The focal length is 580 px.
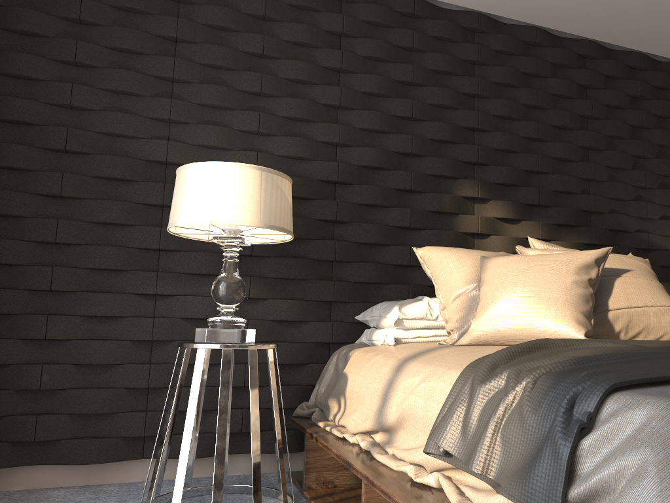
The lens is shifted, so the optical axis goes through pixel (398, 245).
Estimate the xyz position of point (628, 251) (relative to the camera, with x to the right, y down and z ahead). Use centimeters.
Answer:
(140, 4, 351)

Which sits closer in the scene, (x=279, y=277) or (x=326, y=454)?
(x=326, y=454)

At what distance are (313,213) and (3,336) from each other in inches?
54.4

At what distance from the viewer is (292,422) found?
8.49 feet

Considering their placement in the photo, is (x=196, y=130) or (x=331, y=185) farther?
(x=331, y=185)

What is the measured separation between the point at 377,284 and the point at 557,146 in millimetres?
1409

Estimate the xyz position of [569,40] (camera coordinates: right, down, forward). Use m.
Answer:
(1.07, -1.28, 3.59)

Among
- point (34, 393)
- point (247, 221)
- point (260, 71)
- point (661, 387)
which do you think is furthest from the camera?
point (260, 71)

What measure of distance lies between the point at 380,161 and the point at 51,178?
148 centimetres

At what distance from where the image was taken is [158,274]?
8.27 feet

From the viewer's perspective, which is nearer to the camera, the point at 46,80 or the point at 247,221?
the point at 247,221

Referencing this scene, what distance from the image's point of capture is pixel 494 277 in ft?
7.07

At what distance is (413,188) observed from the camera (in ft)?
9.94

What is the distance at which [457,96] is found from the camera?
10.5 ft

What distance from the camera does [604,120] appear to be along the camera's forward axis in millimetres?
3596

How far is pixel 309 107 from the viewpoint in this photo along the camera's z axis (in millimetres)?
2875

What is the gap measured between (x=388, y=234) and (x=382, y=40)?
104cm

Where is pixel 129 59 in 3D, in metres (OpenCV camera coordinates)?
(-1.23, -0.85, 2.63)

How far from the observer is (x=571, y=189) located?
341 cm

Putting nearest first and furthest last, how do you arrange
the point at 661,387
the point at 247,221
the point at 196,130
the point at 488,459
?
1. the point at 661,387
2. the point at 488,459
3. the point at 247,221
4. the point at 196,130

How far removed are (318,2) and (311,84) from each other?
442 millimetres

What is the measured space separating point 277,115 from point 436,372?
5.50ft

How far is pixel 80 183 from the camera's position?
2.46 metres
